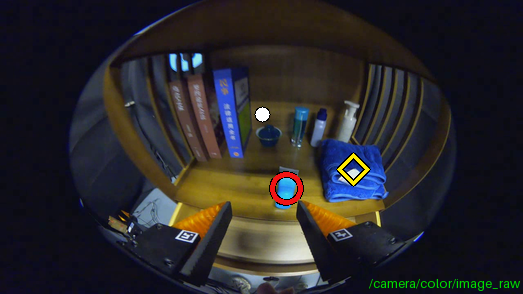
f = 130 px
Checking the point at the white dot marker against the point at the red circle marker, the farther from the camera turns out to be the point at the white dot marker.
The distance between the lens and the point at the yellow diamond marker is 23.3 centimeters.
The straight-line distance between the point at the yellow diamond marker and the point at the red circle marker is 15.6 centimeters.
